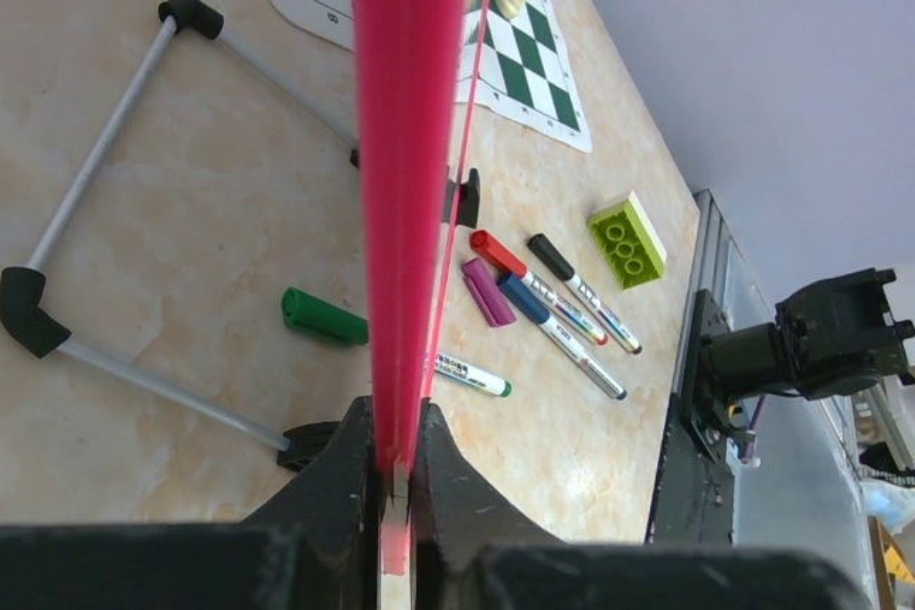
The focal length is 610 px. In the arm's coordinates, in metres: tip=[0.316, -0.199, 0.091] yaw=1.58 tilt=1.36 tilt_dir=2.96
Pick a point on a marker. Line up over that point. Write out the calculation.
Marker: at (486, 246)
Spot straight below the gripper: (228, 469)
Offset right in the picture ≈ 0.140 m
Offset up in the picture ≈ 0.145 m
Picture right, in the arm's axes = (cos(yaw), sin(yaw)) = (cos(1.58), sin(1.58)) = (-0.009, 1.000)
Picture up, in the arm's axes = (-sin(yaw), cos(yaw)) = (-1.000, -0.009)
Move = offset right * picture right + offset up * picture up = 0.140 * (-0.009, 1.000) + 0.145 * (-1.000, -0.009) = (-0.146, 0.139) m
Target = tip + move = (0.316, -0.199) + (-0.146, 0.139) = (0.170, -0.060) m
Distance to move = sqrt((-0.146)^2 + 0.139^2) = 0.202 m
Lined up before the move (within 0.02 m)? 0.202 >= 0.02, so no
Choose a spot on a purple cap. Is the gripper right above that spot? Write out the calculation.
Purple cap: at (482, 286)
Spot straight below the gripper: (228, 469)
Offset right in the picture ≈ 0.138 m
Offset up in the picture ≈ 0.120 m
Picture right, in the arm's axes = (cos(yaw), sin(yaw)) = (cos(1.58), sin(1.58)) = (-0.009, 1.000)
Picture up, in the arm's axes = (-sin(yaw), cos(yaw)) = (-1.000, -0.009)
Move = offset right * picture right + offset up * picture up = 0.138 * (-0.009, 1.000) + 0.120 * (-1.000, -0.009) = (-0.121, 0.137) m
Target = tip + move = (0.316, -0.199) + (-0.121, 0.137) = (0.195, -0.062) m
Distance to move = sqrt((-0.121)^2 + 0.137^2) = 0.183 m
Lined up (within 0.02 m)? 0.183 >= 0.02, so no
